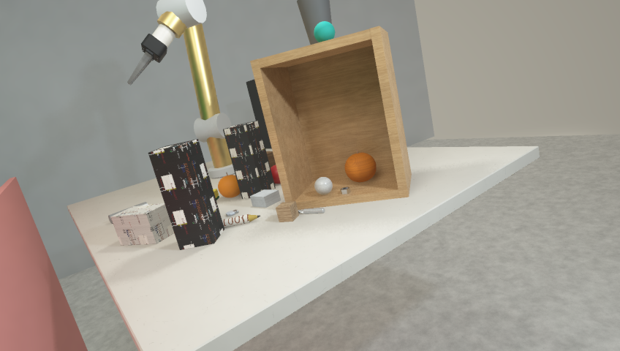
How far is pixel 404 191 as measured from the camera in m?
0.743

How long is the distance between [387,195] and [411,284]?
156.2 cm

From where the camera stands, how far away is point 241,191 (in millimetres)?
1021

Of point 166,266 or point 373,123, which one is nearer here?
point 166,266

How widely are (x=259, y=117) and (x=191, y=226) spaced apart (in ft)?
7.126

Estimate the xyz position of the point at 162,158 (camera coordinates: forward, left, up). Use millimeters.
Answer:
(698, 275, 32)

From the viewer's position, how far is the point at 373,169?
0.832 metres

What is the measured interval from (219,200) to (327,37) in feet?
1.831

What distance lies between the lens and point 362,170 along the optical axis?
823mm

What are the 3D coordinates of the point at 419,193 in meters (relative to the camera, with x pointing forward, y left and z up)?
(0.751, -0.219, -0.036)

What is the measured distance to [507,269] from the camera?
2072 mm

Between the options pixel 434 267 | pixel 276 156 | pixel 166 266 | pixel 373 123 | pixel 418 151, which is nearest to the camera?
pixel 166 266

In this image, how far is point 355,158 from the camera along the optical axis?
2.732ft

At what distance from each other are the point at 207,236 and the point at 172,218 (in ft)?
0.249

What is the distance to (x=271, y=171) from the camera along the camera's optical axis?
1.082m

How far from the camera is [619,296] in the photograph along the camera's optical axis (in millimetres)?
1679

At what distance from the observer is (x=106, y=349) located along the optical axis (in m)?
2.195

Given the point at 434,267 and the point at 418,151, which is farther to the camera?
the point at 434,267

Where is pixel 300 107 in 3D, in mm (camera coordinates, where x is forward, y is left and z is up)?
(925, 23, 167)

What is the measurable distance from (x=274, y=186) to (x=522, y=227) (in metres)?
2.118

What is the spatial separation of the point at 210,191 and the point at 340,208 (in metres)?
0.268

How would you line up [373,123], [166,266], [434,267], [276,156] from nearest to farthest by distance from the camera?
[166,266] → [276,156] → [373,123] → [434,267]
